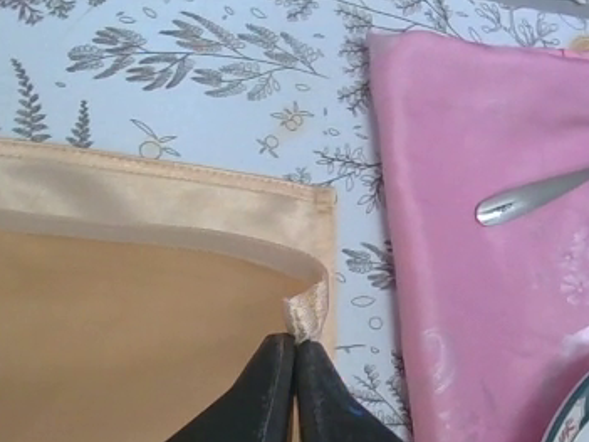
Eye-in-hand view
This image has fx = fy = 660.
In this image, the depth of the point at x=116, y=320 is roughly 9 in.
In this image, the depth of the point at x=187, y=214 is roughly 10 in.
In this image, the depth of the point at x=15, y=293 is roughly 9 in.
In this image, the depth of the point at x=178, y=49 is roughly 11 in.
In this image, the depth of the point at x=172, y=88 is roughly 11 in.
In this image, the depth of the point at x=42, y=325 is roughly 9 in.
